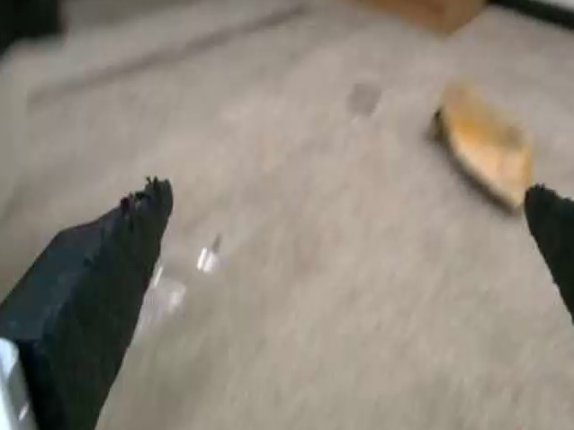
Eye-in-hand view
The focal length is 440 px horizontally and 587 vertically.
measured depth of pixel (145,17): 86 cm
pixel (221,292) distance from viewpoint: 40 cm
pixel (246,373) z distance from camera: 34 cm
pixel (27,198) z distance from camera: 47 cm
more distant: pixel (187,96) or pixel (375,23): Pixel (375,23)
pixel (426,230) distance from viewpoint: 48 cm
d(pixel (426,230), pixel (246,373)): 25 cm
